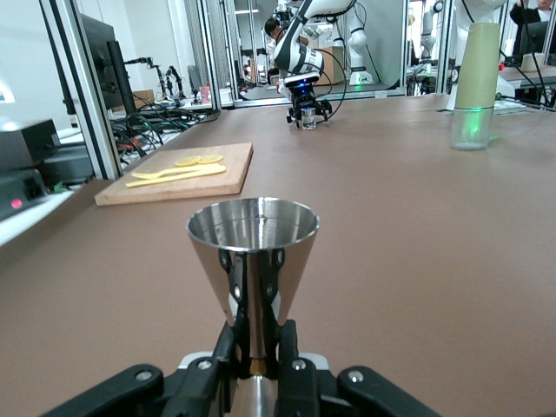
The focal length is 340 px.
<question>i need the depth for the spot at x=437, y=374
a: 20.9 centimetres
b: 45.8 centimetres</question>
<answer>a</answer>
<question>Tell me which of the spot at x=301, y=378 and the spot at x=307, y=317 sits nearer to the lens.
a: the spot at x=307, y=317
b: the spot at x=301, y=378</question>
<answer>b</answer>
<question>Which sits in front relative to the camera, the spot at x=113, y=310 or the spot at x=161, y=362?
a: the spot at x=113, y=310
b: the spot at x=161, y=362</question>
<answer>b</answer>
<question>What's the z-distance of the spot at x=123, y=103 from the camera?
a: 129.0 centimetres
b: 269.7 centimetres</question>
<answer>a</answer>
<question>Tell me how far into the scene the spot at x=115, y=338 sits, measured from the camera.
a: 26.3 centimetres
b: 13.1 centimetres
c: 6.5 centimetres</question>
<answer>a</answer>
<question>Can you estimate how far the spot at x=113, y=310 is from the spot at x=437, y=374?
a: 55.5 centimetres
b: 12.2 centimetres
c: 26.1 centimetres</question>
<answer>c</answer>
